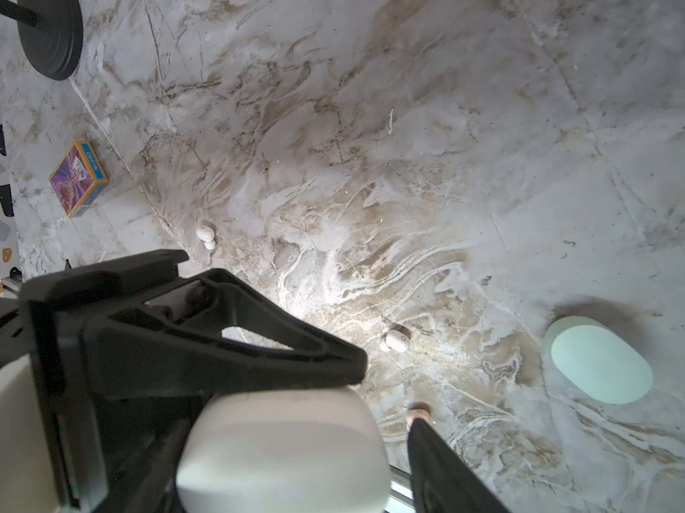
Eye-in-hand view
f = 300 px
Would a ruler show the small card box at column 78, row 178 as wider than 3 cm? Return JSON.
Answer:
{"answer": true}
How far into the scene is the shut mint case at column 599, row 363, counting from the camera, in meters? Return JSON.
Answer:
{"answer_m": 0.205}
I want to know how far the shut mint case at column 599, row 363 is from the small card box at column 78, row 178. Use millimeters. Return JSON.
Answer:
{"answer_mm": 569}
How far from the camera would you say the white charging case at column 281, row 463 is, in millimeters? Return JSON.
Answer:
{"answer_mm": 79}
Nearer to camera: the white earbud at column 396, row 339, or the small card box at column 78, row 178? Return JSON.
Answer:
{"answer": "white earbud"}
